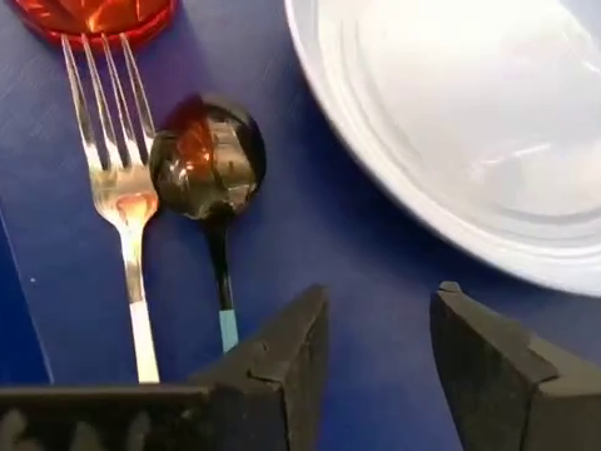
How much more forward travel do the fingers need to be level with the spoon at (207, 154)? about 4.7 cm
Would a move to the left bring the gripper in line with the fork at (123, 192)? yes
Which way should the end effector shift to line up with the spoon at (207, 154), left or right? left
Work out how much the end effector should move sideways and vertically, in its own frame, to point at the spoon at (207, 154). 5.8 cm to the left and 3.1 cm up
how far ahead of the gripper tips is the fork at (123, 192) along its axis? about 4.7 cm
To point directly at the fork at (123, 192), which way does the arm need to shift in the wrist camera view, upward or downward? up
